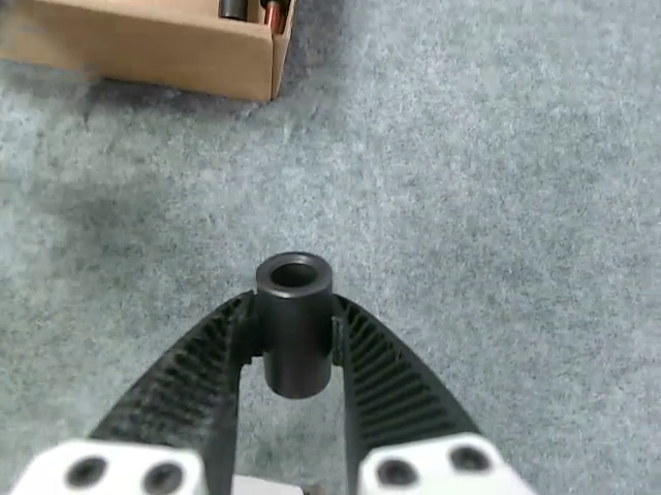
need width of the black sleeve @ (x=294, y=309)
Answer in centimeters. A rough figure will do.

2 centimeters

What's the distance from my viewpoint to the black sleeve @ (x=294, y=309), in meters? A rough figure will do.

0.12 meters

